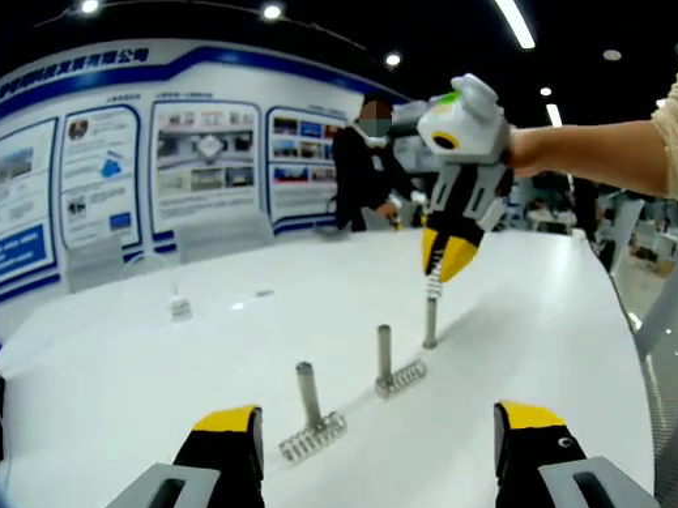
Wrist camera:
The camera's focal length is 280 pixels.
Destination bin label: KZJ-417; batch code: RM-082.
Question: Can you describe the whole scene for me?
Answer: A white table holds upright metal pins and coil springs, and a hand reaching in from the right holds a gripper with yellow and black fingers over one of the pins. Another gripper's fingers show at the bottom of the view. Behind the table are a person in dark clothing and a wall of blue and white display panels.

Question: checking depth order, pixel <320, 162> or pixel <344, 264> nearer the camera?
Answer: Pixel <344, 264>.

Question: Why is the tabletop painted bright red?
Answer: It isn't red; it's white.

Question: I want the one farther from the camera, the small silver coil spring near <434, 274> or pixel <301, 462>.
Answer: The small silver coil spring near <434, 274>.

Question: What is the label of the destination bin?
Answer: KZJ-417

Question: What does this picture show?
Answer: A hand-held gripper is working with a coil spring at a metal pin on a white table in an indoor space with display panels.

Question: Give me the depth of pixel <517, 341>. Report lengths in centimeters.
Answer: 26.7 centimeters.

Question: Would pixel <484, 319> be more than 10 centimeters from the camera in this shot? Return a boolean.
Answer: True

